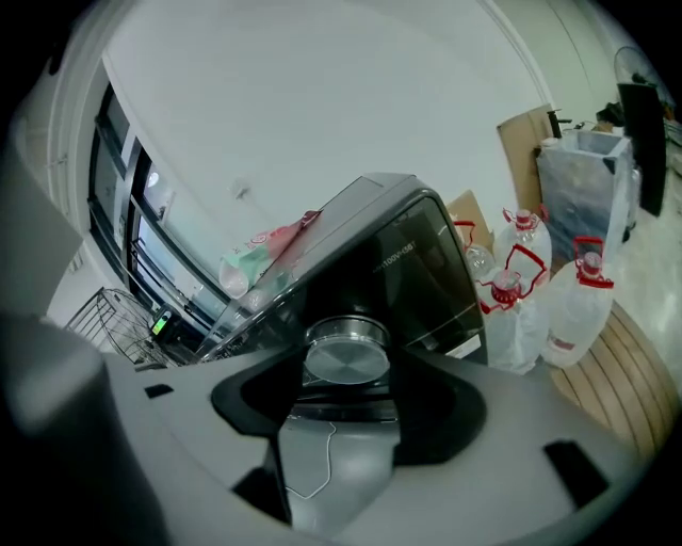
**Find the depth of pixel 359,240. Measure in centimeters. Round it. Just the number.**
8

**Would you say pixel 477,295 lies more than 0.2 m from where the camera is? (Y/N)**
N.

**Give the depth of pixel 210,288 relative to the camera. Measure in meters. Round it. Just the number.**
1.65

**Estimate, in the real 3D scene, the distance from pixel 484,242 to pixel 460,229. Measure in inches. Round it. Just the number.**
19

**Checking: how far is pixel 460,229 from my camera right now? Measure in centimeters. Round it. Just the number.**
52

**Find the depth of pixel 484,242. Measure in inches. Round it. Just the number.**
31

